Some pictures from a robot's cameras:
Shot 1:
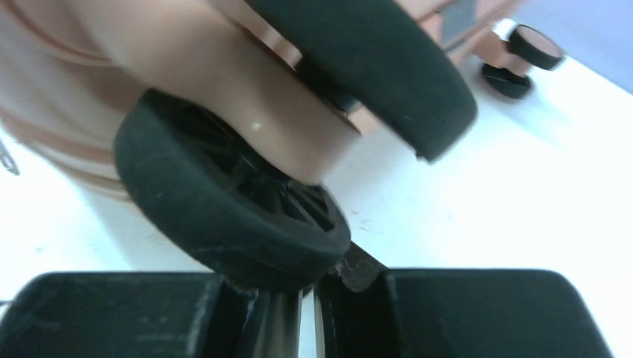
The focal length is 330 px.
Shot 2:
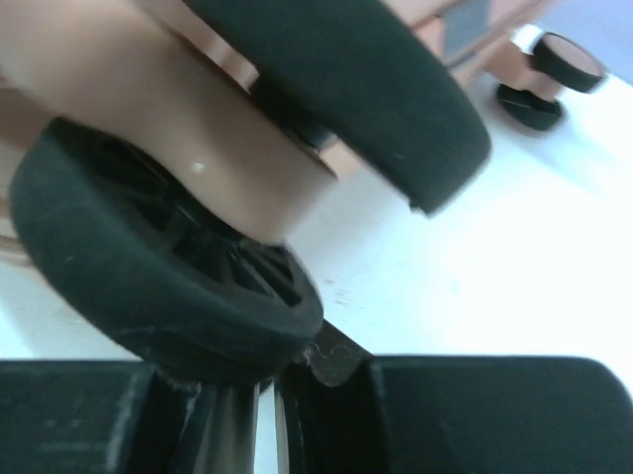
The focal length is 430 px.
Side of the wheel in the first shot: right.
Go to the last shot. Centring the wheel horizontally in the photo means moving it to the left.
